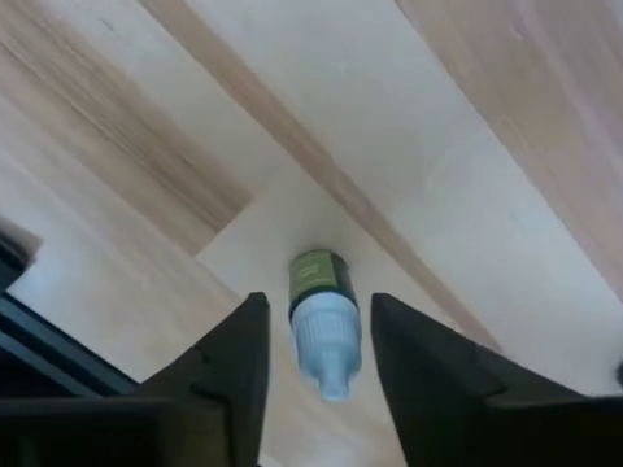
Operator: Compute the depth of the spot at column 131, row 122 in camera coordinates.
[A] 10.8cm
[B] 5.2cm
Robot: A
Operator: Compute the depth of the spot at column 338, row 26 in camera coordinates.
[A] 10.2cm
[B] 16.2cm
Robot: A
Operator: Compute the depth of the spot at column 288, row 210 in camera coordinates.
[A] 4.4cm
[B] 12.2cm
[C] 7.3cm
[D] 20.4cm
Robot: B
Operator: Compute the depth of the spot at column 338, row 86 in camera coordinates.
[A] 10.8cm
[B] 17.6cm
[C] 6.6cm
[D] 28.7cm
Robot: A
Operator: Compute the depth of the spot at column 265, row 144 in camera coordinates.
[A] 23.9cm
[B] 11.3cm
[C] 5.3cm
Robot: B
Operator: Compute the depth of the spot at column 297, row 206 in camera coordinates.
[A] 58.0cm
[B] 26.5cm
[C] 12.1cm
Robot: C
